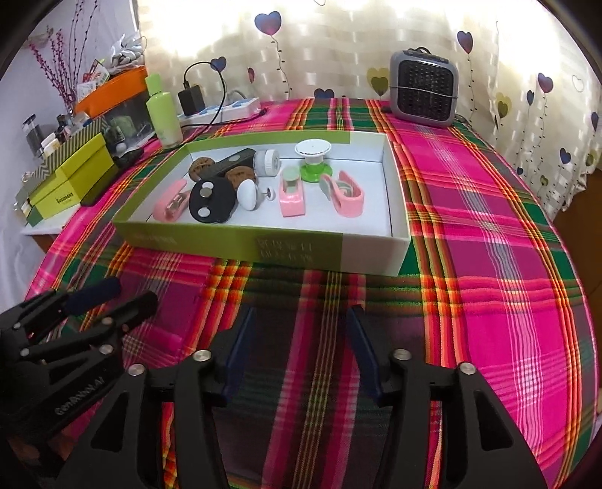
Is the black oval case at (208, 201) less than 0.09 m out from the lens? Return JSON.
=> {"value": false}
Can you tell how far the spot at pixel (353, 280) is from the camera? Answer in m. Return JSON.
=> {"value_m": 0.141}
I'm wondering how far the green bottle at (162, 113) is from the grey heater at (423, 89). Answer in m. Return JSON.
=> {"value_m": 0.440}
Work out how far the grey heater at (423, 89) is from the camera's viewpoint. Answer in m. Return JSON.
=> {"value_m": 0.261}
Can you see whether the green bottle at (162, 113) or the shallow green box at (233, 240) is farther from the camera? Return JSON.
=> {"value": "green bottle"}
